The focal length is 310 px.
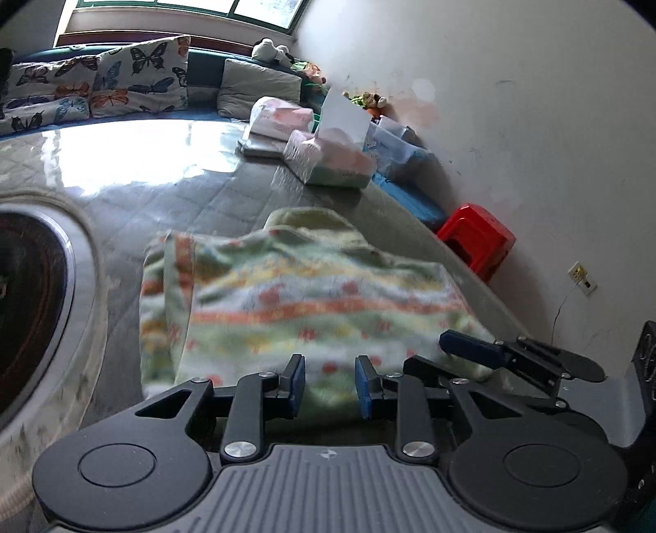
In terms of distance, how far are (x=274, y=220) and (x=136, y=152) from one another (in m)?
0.228

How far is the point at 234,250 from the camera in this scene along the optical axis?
0.767 feet

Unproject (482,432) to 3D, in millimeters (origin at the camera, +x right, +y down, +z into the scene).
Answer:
(37, 35, 63)

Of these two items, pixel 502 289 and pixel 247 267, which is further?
pixel 502 289

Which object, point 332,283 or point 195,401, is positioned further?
point 332,283

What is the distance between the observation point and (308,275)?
0.757ft

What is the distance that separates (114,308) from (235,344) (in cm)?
9.0

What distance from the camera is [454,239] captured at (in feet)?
4.497

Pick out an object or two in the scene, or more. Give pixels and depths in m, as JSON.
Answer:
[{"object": "pale green garment", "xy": [295, 295], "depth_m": 0.213}, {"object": "grey quilted table cover", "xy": [197, 204], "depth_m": 0.285}, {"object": "red stool", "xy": [476, 241], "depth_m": 1.285}]

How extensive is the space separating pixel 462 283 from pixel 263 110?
44.8 centimetres

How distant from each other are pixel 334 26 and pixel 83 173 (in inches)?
103.25

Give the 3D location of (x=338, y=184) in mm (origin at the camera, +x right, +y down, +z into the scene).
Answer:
(12, -157, 443)

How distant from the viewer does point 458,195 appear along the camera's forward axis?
1.604m

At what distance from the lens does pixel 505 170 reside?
136.7cm

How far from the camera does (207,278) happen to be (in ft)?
0.663

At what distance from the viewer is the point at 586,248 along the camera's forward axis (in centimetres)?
113.5

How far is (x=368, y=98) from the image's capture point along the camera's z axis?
1.736m

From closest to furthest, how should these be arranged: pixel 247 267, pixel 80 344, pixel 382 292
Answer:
pixel 80 344
pixel 247 267
pixel 382 292
